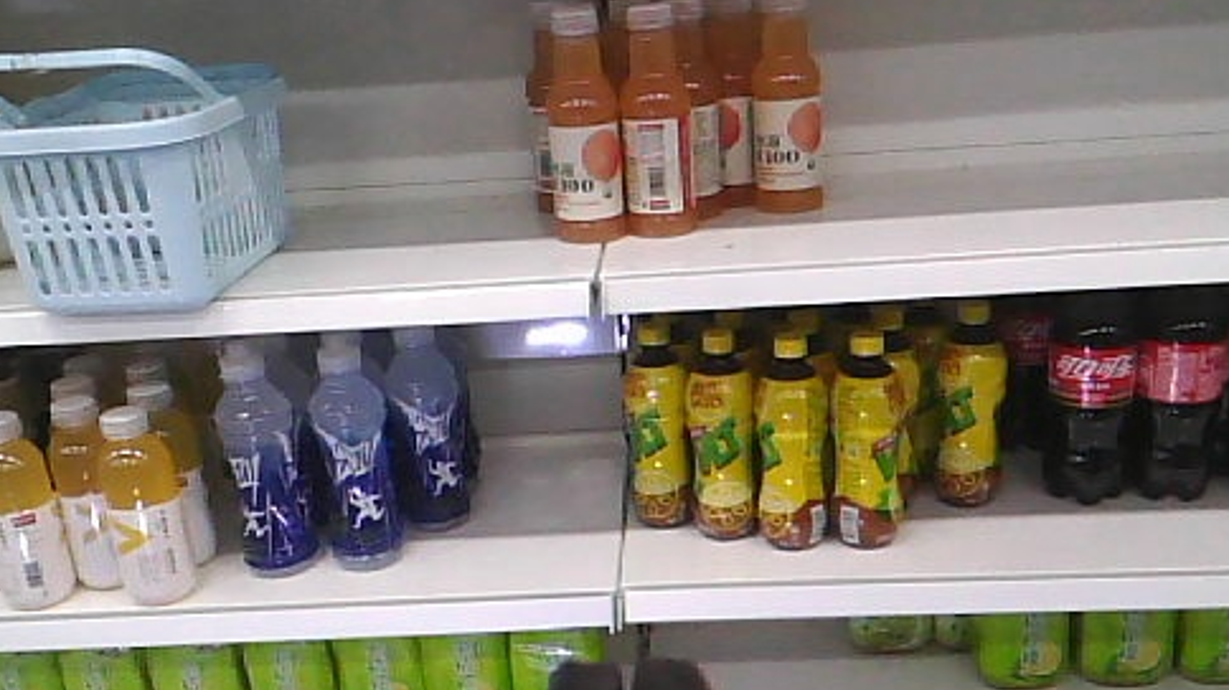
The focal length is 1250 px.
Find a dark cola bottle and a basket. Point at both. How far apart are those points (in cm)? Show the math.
Dark cola bottle: pixel (1090, 351), depth ≈ 116.0 cm
Basket: pixel (135, 181), depth ≈ 96.0 cm
Gap in the image plane ≈ 80.9 cm
Depth gap = 116.0 - 96.0 = 20.0 cm
Distance = √(gap in the image plane² + depth gap²) = √(80.9² + 20.0²) = 83.3 cm
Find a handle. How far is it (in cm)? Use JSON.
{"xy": [112, 62], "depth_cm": 92.4}
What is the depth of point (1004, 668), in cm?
135.6
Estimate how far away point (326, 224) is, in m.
1.26
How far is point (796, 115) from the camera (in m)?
1.14
